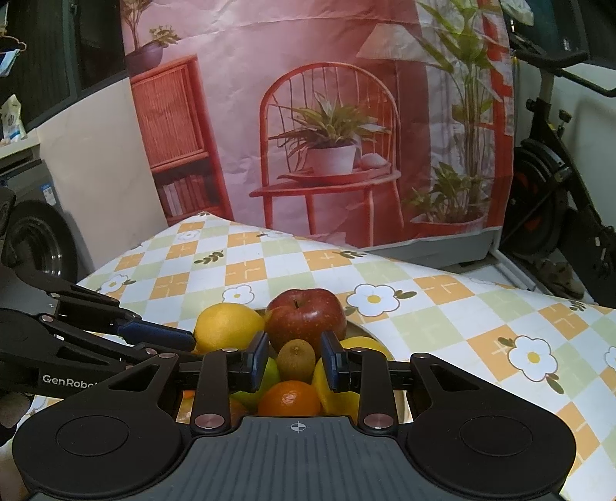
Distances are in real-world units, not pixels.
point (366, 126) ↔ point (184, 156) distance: 51.9 cm
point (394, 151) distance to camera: 77.6 cm
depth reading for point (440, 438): 4.6 cm
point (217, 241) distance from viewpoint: 47.8 cm
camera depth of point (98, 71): 84.0 cm
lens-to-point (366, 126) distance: 73.0 cm
